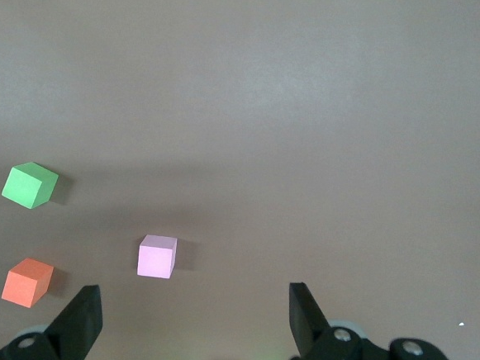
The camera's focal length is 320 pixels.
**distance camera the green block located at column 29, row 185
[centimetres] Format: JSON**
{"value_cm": 58.9}

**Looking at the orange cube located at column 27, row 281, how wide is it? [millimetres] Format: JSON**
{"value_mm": 80}

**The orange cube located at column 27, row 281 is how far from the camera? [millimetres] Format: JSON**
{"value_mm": 624}

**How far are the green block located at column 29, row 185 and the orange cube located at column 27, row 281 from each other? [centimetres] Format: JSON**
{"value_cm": 19.7}

